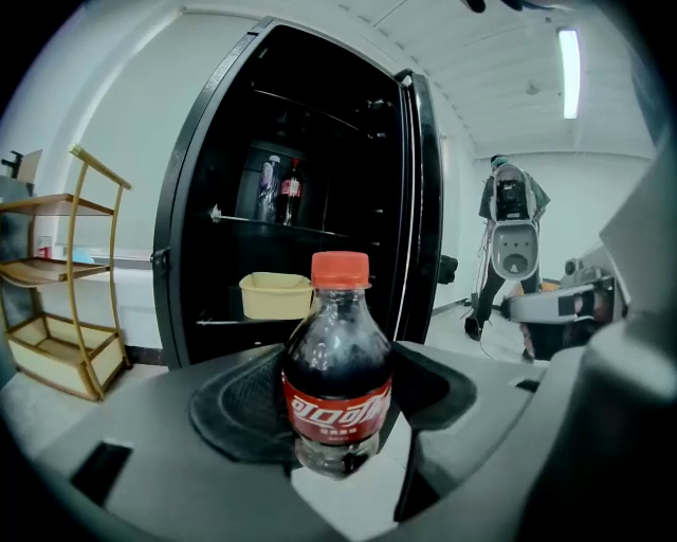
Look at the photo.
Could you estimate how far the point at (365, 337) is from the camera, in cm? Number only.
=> 8.9
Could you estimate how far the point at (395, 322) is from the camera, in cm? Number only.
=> 29.3
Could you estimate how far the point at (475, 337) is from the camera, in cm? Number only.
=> 116.0
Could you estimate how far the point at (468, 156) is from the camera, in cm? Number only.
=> 201.8
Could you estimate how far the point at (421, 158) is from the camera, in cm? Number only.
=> 24.5
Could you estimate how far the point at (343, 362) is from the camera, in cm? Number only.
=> 7.9
